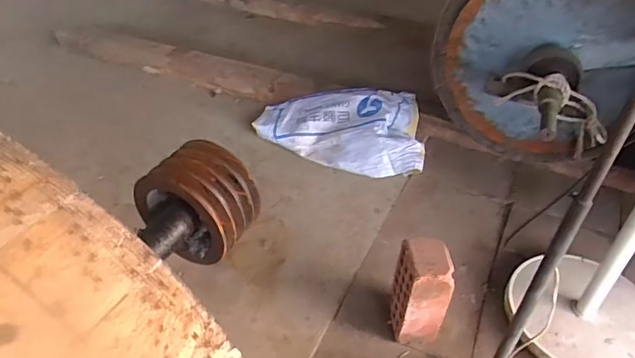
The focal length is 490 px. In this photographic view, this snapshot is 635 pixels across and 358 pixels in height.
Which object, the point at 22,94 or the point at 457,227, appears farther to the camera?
the point at 22,94

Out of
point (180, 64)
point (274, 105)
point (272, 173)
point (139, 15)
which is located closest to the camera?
point (272, 173)

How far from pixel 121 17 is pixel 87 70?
1.469 feet

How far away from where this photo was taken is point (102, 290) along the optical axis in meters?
0.369

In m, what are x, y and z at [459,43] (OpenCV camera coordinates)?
(0.357, -0.340, 1.236)

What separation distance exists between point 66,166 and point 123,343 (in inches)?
48.04

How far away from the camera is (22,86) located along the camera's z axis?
5.670 feet

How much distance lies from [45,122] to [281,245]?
906 millimetres

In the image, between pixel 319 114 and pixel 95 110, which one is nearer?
pixel 319 114

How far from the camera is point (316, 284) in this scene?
1.142 metres

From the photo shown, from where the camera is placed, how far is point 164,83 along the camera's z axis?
1.714 m

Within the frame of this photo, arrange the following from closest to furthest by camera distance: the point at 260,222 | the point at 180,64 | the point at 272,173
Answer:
the point at 260,222, the point at 272,173, the point at 180,64

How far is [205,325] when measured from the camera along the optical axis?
41.1 cm

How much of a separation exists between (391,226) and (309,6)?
128.3 centimetres

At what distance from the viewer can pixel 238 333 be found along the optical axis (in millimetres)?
1013

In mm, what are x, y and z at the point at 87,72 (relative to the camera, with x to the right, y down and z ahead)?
(-830, -384, 1770)

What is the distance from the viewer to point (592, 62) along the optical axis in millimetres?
1163

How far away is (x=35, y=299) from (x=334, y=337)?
2.592 feet

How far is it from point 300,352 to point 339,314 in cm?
13.6

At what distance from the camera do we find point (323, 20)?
2.080 m

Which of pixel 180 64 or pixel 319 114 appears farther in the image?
pixel 180 64

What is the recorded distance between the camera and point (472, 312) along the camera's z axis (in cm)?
110.7

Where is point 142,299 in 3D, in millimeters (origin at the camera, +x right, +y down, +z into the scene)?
(-137, 94, 383)
